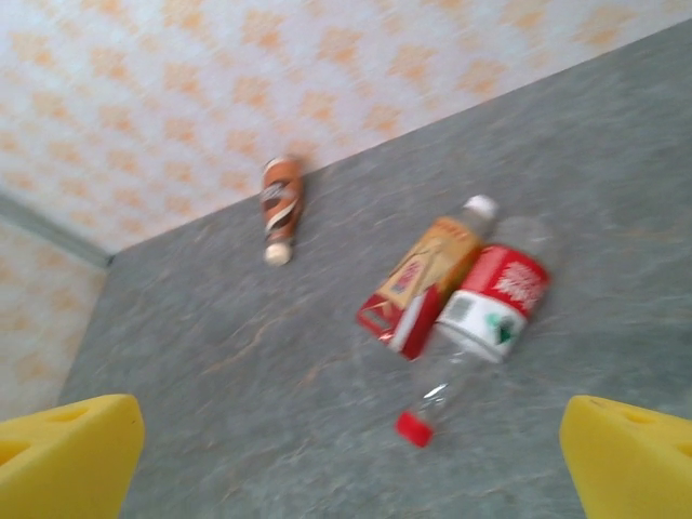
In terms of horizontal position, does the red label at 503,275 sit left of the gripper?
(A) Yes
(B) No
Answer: B
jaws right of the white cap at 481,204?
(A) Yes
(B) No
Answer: B
